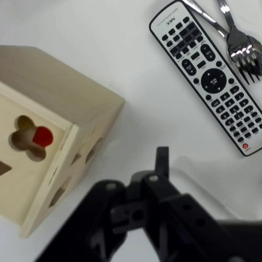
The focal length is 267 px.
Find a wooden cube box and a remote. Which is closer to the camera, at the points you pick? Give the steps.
Wooden cube box: pixel (24, 127), depth ≈ 24.8 cm
Remote: pixel (214, 79), depth ≈ 31.4 cm
Depths: 24.8 < 31.4
Answer: wooden cube box
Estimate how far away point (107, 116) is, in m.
0.297
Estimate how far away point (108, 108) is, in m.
0.291
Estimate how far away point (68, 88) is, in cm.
28.3
